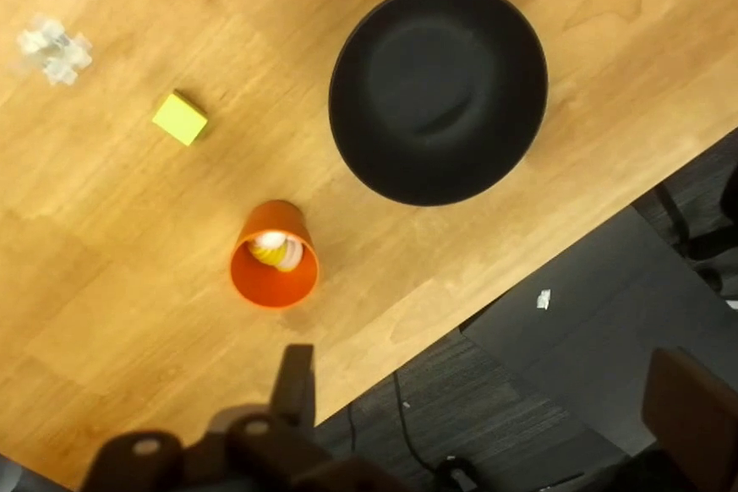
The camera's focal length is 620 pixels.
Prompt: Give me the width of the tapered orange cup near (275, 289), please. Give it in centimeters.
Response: 8.0 centimeters

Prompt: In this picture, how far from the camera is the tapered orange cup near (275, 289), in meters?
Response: 0.560 meters

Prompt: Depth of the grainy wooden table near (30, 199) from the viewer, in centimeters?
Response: 55.7 centimeters

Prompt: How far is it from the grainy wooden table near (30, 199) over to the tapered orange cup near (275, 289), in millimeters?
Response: 233 millimeters

